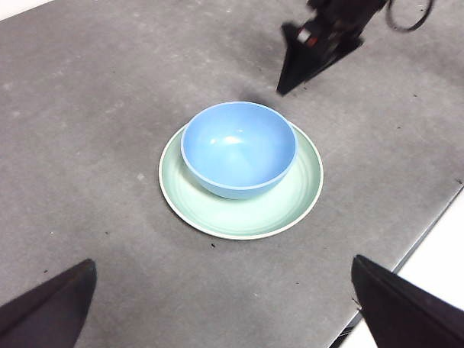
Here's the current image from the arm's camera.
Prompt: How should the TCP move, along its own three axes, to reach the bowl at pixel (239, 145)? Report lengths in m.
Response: right: 0.017, down: 0.045, forward: 0.353

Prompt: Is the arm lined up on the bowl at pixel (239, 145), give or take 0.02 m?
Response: nope

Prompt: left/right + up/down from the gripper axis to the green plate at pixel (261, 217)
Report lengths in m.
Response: right: 0.041, down: 0.109

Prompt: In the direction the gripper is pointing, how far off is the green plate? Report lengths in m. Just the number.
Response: 0.263

